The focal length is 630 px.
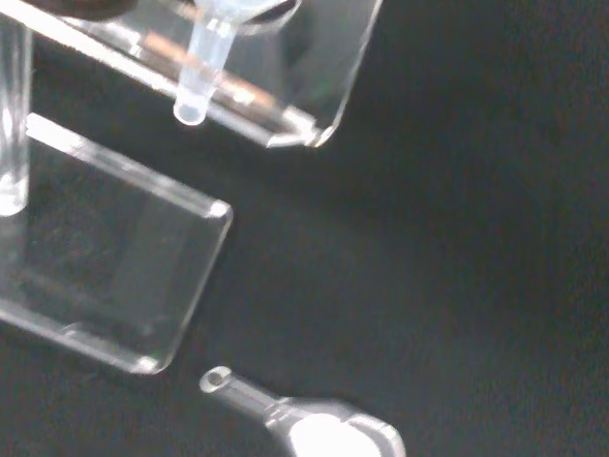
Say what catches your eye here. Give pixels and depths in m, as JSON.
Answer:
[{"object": "base plate", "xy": [129, 276], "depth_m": 0.316}, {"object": "funnel stem", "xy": [203, 69], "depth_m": 0.154}]

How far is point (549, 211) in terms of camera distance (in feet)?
1.514

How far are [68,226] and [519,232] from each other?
294mm

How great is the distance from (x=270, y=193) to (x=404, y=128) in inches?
4.84

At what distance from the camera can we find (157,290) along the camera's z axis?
0.319 meters

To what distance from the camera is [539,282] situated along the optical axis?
0.427 m

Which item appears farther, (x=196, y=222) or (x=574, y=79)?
(x=574, y=79)

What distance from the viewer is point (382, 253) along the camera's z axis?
385 millimetres

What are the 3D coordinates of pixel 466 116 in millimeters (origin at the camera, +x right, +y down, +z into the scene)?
(121, -84, 470)

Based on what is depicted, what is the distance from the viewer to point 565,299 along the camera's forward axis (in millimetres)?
431

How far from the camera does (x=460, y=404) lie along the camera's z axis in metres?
0.362

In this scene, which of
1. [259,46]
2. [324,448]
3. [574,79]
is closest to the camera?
[259,46]

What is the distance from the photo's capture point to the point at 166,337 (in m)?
0.311

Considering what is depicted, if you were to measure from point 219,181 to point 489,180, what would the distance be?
201 millimetres

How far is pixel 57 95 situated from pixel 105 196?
6.5cm

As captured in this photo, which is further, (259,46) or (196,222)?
(196,222)

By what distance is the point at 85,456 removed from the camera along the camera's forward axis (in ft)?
0.904

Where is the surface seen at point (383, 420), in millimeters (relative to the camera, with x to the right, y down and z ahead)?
(42, 102, 338)
